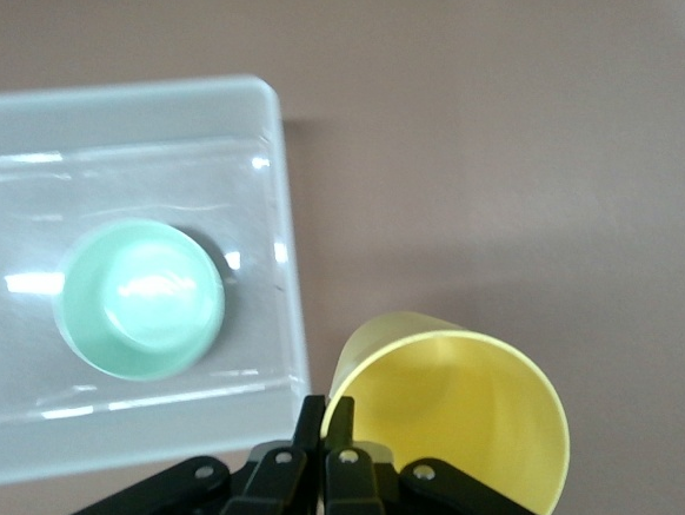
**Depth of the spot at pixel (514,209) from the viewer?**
41.4 centimeters

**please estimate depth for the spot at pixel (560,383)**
41.5 centimeters

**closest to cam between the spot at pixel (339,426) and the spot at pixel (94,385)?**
the spot at pixel (339,426)

